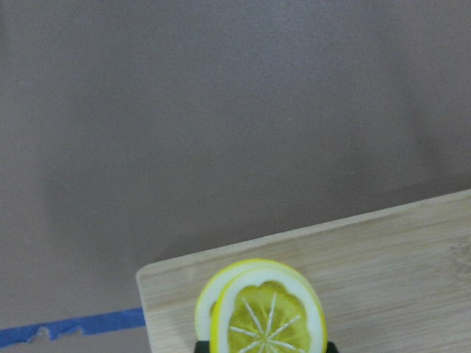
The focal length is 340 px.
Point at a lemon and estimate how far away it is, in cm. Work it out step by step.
Location: (267, 312)
Edges: (213, 310), (321, 310)
Size in pixels = 321 - 213 = 108 px
True size ~ 4.2 cm
Distance from the camera = focal length * true size / size in pixels = 340 * 4.2 / 108 = 13.2 cm
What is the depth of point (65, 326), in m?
0.187
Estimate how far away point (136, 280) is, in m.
0.185
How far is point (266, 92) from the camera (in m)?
0.186
